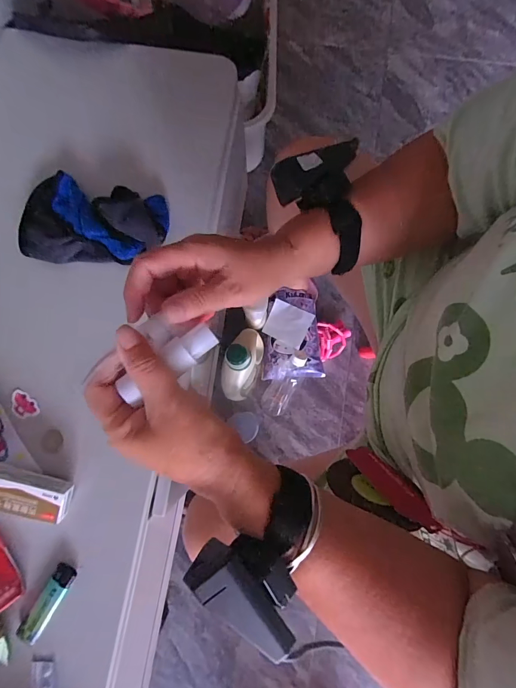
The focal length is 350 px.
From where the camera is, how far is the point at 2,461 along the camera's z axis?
0.382 meters

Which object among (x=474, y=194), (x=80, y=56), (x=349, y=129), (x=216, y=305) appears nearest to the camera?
(x=216, y=305)

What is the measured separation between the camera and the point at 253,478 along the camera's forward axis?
221 mm

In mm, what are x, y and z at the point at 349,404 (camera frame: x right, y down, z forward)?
(201, 134, 781)

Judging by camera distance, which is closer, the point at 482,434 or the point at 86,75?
the point at 482,434

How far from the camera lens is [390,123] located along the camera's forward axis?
33.53 inches

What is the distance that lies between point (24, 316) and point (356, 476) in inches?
17.46

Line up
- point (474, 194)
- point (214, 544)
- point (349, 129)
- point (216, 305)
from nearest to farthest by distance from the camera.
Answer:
1. point (214, 544)
2. point (216, 305)
3. point (474, 194)
4. point (349, 129)

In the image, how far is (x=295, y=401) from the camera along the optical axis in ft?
2.573

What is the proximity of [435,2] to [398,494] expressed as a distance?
112.3cm

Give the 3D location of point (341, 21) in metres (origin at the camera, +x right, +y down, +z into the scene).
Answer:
(0.196, -0.752, 0.826)

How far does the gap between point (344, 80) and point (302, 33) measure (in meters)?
0.138

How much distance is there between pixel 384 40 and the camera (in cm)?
85.0

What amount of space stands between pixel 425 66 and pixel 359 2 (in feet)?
0.691

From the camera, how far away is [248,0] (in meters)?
0.596

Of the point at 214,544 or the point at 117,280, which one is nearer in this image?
the point at 214,544

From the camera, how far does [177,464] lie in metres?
0.210

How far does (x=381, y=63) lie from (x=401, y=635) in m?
1.078

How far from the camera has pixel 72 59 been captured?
443mm

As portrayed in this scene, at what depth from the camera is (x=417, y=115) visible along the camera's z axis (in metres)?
0.863

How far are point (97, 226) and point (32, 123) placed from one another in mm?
193

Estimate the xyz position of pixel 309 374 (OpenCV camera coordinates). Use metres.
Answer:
(0.106, 0.063, 0.725)

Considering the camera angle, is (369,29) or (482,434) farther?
(369,29)
